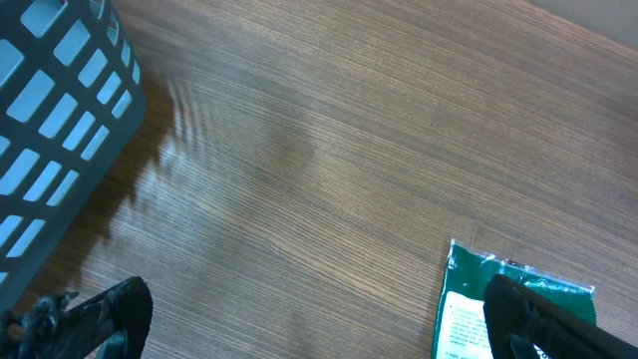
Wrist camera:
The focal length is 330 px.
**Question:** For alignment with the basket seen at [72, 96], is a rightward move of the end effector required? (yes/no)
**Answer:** No.

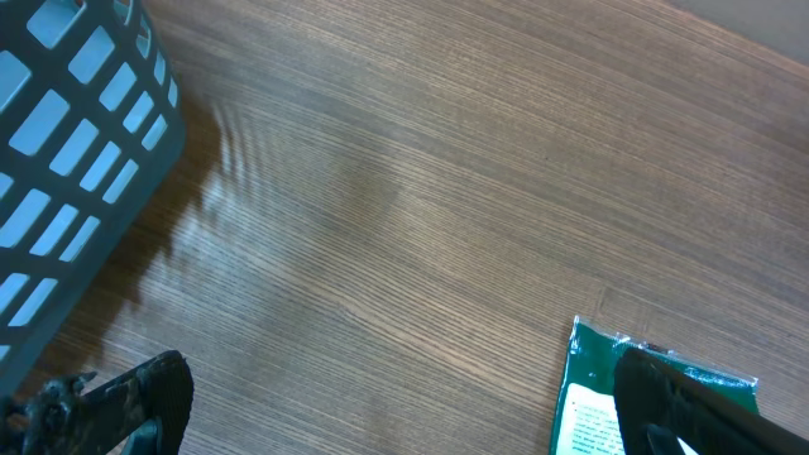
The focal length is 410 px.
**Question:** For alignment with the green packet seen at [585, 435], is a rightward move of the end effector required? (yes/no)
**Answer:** Yes.

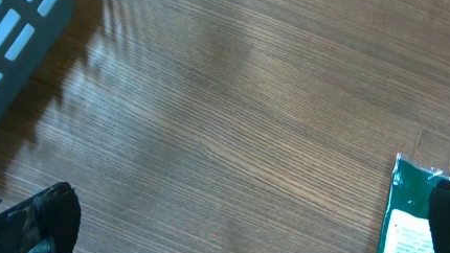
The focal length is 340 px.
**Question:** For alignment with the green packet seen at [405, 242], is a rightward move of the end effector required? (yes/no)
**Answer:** Yes.

